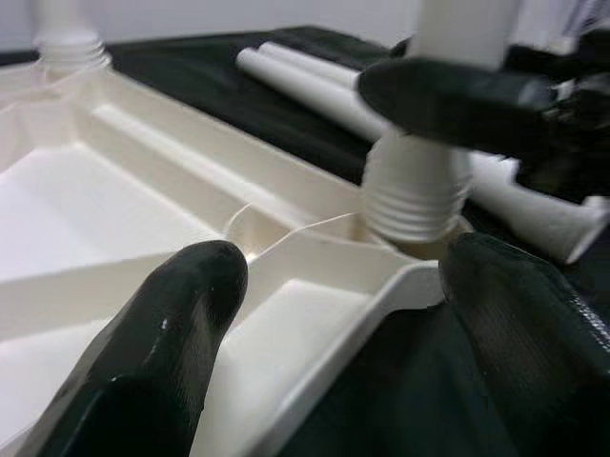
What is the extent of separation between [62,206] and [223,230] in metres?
0.106

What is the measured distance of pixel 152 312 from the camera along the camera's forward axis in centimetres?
6.3

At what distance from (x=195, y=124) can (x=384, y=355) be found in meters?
0.187

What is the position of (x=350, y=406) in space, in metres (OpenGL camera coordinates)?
(0.017, -0.076, -0.164)

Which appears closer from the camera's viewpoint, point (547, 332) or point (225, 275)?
point (547, 332)

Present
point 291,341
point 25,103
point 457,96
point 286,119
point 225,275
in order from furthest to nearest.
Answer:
point 286,119, point 25,103, point 291,341, point 457,96, point 225,275

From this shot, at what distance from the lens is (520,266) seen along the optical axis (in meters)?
0.073

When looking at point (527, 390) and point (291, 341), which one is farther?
point (291, 341)

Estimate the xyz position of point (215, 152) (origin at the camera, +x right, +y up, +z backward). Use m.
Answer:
(-0.061, 0.048, -0.255)

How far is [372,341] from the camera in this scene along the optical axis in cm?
19.0

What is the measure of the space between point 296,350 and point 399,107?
10.2 cm

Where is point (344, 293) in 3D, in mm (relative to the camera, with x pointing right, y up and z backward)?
(17, -32, -182)

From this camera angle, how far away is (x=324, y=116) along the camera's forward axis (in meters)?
0.355

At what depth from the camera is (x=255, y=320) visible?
0.167 meters

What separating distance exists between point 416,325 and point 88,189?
0.215m

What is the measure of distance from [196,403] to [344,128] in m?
0.299

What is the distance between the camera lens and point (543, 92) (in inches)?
4.73

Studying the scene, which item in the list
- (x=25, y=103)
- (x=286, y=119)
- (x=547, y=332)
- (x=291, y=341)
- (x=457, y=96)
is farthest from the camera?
(x=286, y=119)

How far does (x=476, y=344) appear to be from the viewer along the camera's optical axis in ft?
0.268

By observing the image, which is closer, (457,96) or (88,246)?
(457,96)

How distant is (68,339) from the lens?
15.7cm

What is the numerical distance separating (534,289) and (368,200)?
0.124 m

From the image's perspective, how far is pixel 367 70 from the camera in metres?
0.154
